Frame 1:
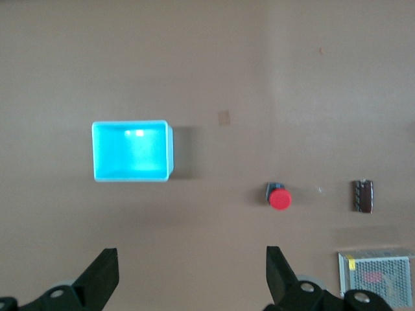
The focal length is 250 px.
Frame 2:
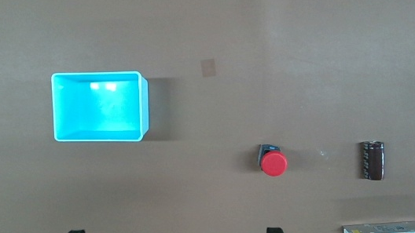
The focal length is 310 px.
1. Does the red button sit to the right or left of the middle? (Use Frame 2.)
right
